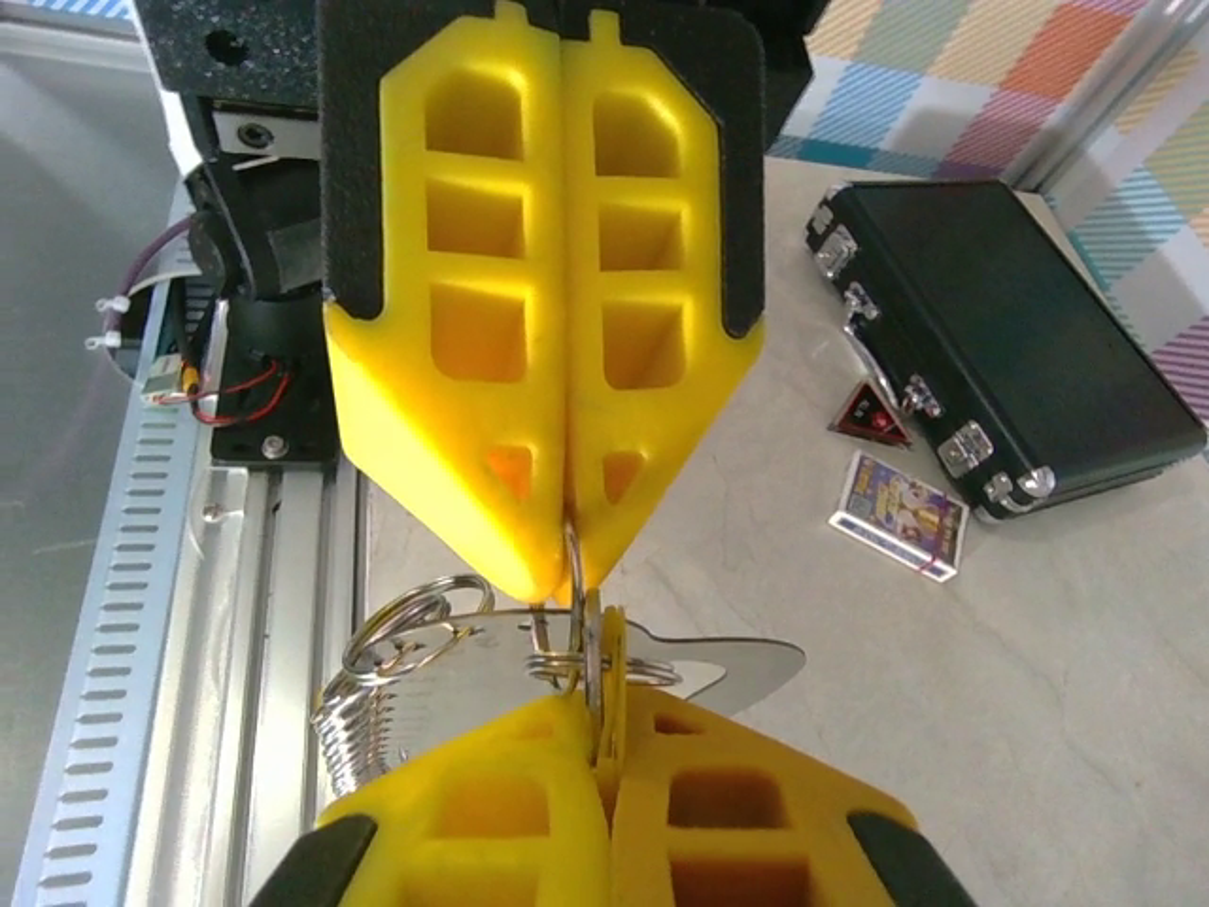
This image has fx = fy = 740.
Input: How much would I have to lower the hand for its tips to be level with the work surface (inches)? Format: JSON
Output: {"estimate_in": 12.3}
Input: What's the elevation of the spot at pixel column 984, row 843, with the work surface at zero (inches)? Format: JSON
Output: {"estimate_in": 0.0}
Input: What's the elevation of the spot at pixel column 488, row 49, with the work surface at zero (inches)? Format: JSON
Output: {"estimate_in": 14.2}
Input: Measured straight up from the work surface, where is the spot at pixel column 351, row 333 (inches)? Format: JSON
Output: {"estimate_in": 13.6}
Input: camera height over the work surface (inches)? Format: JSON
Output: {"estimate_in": 16.0}
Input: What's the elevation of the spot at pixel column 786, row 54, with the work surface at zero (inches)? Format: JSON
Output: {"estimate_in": 13.7}
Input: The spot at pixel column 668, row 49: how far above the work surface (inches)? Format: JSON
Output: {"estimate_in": 14.2}
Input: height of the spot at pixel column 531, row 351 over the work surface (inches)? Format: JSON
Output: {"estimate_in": 13.6}
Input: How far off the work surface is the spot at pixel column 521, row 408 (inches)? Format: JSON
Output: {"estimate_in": 13.4}
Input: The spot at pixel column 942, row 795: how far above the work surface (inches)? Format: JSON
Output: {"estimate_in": 0.0}
